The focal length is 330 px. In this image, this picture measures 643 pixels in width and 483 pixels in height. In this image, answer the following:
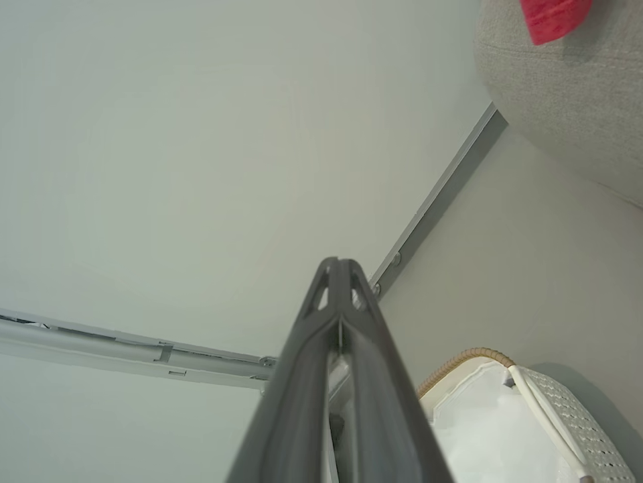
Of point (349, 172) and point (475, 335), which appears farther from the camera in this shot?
point (349, 172)

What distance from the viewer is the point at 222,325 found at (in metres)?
0.832

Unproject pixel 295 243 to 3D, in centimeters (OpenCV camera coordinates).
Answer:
(-5.7, 0.4, 72.7)

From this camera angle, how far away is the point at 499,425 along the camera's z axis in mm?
439

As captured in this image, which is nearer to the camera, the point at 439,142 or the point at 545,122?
the point at 545,122

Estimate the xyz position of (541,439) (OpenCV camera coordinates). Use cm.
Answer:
(27.0, 24.2, 38.7)

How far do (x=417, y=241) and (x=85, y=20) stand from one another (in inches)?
29.67

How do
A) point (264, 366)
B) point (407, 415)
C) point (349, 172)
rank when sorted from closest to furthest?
point (407, 415) < point (349, 172) < point (264, 366)

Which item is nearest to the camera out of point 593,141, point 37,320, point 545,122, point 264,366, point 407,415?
point 407,415

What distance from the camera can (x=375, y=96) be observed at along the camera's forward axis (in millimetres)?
579

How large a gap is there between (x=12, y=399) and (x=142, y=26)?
0.662 meters

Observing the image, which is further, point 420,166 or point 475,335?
point 420,166

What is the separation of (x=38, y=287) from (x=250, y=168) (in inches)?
20.36

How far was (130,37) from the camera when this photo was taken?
1.568ft

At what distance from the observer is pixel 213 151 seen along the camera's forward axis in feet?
1.947

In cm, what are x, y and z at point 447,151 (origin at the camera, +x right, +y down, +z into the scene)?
(25.4, -18.0, 65.3)

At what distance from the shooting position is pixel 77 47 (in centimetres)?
47.1

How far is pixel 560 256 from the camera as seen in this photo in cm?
48.6

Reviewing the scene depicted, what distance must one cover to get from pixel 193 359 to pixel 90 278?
308 mm

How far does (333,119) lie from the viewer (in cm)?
59.1

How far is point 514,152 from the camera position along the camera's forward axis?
2.028 ft

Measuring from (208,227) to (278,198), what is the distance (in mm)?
156

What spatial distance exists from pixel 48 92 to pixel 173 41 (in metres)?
0.208
